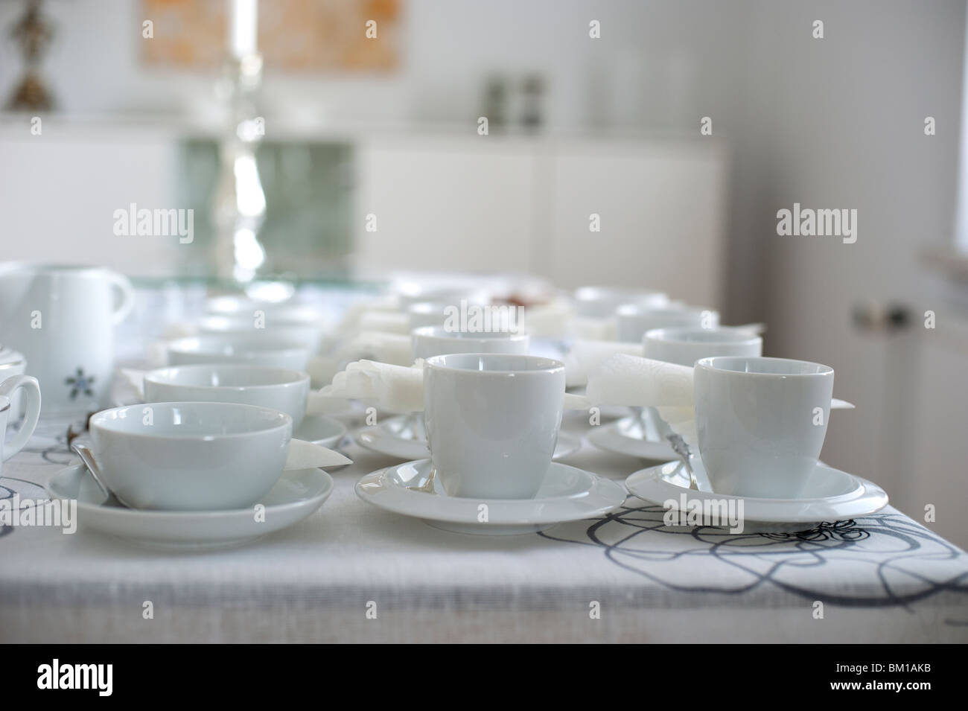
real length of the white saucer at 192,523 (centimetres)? 15.0 cm
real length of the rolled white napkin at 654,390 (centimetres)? 17.2 cm
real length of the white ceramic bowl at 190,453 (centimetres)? 10.6 cm
